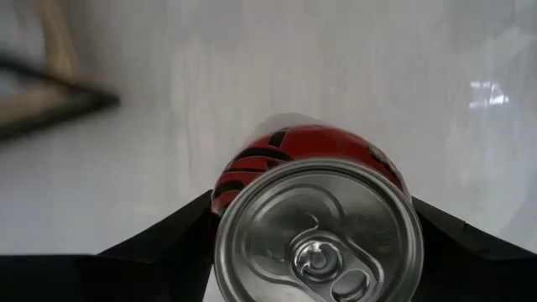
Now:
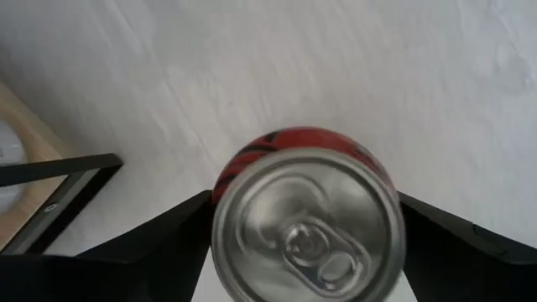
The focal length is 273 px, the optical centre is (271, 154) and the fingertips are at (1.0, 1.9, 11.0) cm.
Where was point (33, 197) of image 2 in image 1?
[29, 99]
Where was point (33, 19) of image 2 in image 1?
out of view
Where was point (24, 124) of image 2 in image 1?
[50, 20]
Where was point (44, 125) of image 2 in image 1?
[67, 31]
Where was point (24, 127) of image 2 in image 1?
[50, 23]
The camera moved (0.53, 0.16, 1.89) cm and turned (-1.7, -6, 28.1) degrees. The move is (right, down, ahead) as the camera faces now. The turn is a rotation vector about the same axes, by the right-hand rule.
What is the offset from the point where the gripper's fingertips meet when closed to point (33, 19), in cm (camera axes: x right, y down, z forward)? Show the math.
In image 1: out of view, so can't triangulate
Estimated depth ≈ 20.4 cm
Right of the camera ≈ -18.0 cm
Down from the camera ≈ -10.2 cm
From the fingertips = (right, down, depth) − fingertips = (-18.0, -10.2, 20.4) − (1.0, 1.9, 11.0) = (-19.0, -12.1, 9.4) cm
Between the fingers? no
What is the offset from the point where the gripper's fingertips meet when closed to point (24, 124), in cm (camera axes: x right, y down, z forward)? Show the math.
In image 1: (50, 20)
Lens distortion: small
With the camera's turn undone = (50, 20) rotated by (1.7, 6, -28.1) degrees = (57, 127)
Shift in x = 57 − 24 = 33 px
Pixels from centre = 57 − 271 = -214 px
Depth = (focal length × move right − pixels from centre × move ahead) / shift = (273 × 0.53 − (-214) × 1.89) / 33 = (144.69 − (-404.46)) / 33 = 549.15 / 33 = 16.6 cm
Right of the camera ≈ -15.2 cm
Down from the camera ≈ -1.8 cm
From the fingertips = (right, down, depth) − fingertips = (-15.2, -1.8, 16.6) − (1.0, 1.9, 11.0) = (-16.2, -3.7, 5.6) cm
Between the fingers? no
